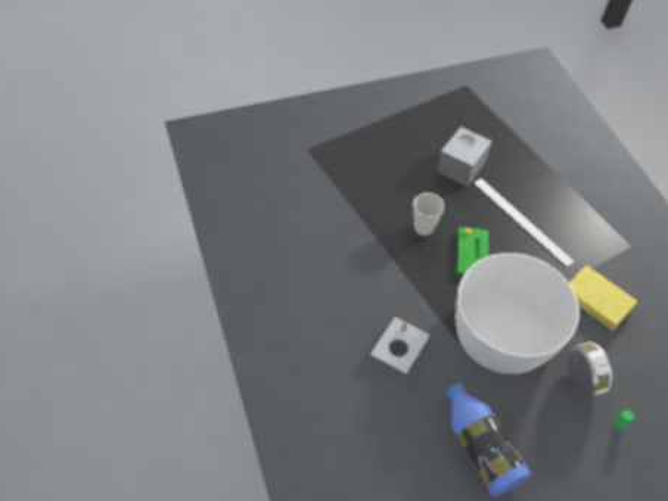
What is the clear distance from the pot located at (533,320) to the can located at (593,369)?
0.6 inches.
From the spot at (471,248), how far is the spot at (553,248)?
6.6 inches.
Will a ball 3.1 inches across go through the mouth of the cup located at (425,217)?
No.
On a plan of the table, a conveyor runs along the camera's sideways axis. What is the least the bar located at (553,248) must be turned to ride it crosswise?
37 degrees.
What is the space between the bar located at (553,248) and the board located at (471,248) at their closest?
2.9 inches.
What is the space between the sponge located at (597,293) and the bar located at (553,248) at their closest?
1.1 inches.
